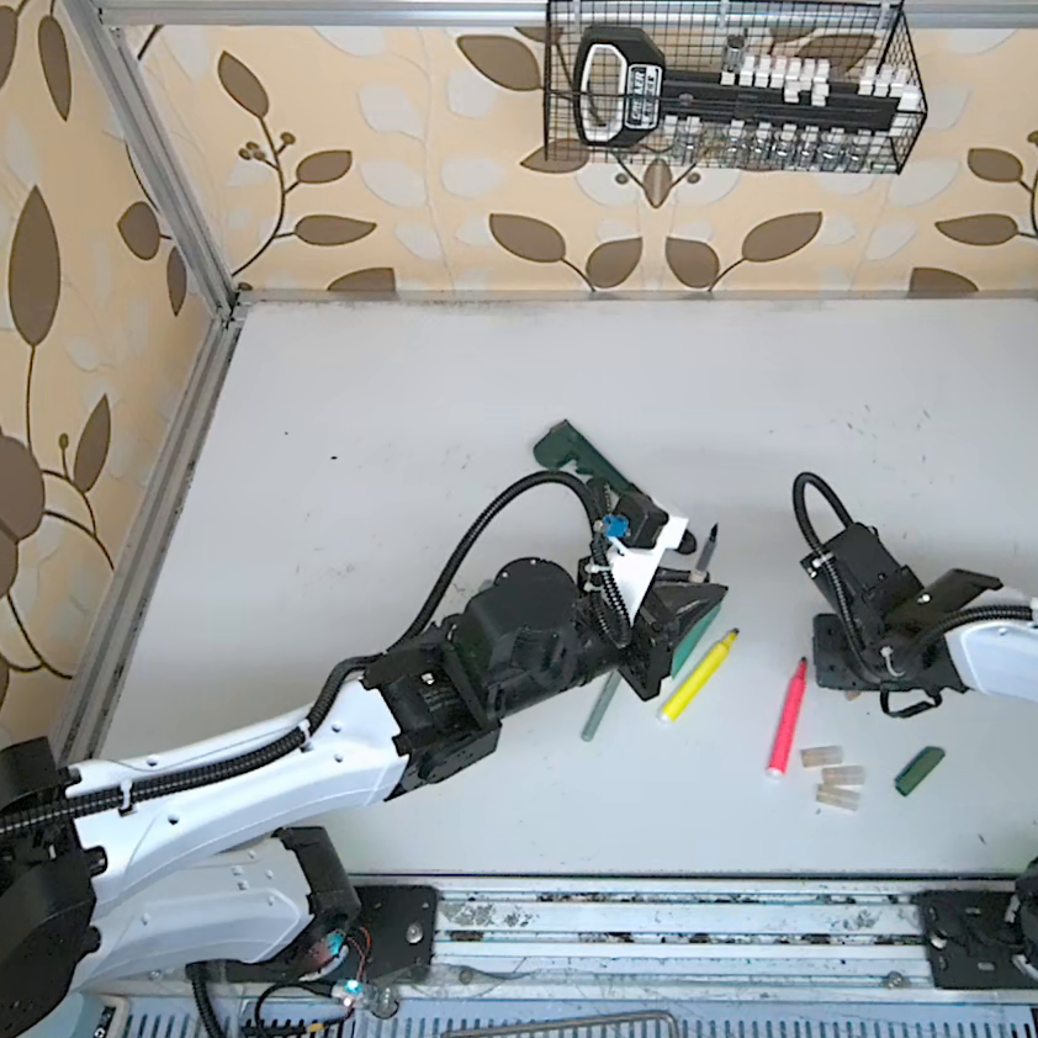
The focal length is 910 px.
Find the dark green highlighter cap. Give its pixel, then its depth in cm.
(917, 769), 83.4 cm
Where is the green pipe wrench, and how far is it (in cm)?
(561, 446), 105.3 cm
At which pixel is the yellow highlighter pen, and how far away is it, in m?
(704, 674), 0.892 m
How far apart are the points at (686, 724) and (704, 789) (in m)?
0.06
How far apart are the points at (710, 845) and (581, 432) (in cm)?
46.0
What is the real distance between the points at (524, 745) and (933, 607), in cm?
41.0
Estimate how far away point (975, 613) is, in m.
0.63
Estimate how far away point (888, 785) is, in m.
0.83
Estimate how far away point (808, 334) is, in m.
1.21
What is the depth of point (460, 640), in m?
0.60
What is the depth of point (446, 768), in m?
0.58
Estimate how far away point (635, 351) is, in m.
1.25
